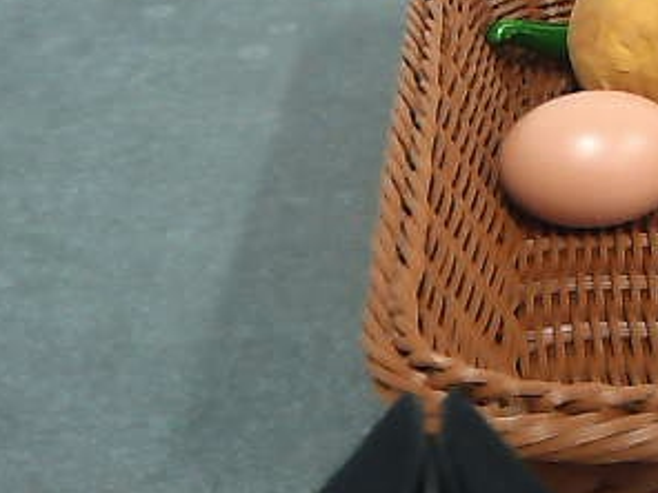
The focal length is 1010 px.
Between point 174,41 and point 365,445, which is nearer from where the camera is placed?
point 365,445

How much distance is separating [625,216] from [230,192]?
6.01 inches

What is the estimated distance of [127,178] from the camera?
0.401m

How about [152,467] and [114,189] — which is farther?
[114,189]

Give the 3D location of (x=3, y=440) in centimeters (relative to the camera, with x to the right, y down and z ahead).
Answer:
(-9.0, 5.4, 29.7)

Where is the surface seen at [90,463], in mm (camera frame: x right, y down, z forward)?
(-64, 58, 286)

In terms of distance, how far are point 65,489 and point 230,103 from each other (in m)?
0.209

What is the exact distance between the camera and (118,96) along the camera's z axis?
0.460 meters

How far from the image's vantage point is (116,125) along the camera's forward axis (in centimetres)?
43.8

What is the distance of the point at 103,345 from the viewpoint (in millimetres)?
324

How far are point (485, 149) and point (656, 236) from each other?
62 millimetres

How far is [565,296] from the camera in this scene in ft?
0.972

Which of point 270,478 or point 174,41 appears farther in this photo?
point 174,41

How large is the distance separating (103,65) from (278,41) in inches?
3.27

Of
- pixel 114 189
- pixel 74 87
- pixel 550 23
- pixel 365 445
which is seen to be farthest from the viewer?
pixel 74 87

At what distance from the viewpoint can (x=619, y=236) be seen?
31.4 centimetres

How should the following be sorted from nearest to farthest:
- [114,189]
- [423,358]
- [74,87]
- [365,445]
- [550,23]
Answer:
[365,445] → [423,358] → [114,189] → [550,23] → [74,87]

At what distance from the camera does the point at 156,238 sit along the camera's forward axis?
0.366 metres

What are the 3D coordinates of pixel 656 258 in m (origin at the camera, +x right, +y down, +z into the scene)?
(0.101, 0.004, 0.303)

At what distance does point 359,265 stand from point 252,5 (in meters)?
0.236

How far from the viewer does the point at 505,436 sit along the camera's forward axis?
7.80 inches

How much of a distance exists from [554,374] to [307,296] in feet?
0.296

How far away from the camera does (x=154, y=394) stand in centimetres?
30.3
